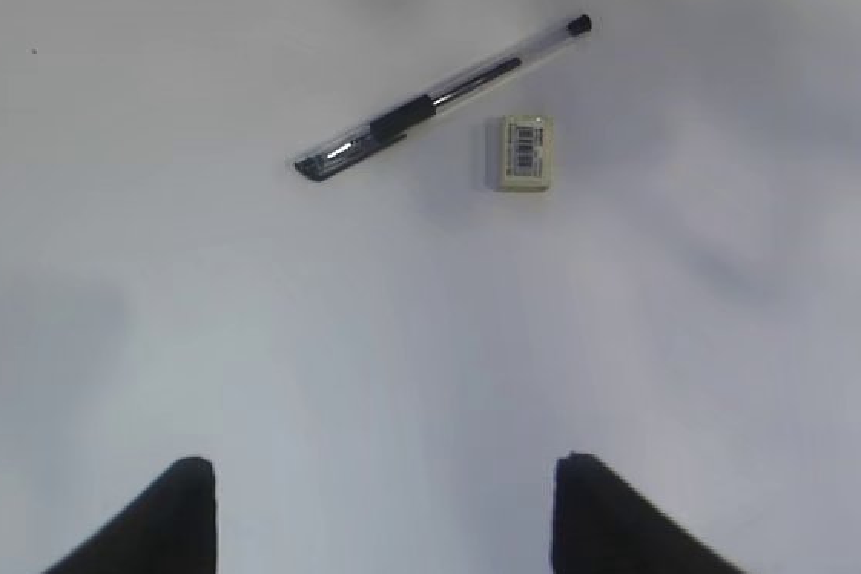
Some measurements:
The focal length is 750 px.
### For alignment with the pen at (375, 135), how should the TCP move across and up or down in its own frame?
left by 0.002 metres, up by 0.025 metres

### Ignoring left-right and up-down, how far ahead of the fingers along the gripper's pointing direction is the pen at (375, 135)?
about 0.244 metres

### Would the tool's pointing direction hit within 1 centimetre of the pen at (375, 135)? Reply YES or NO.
NO

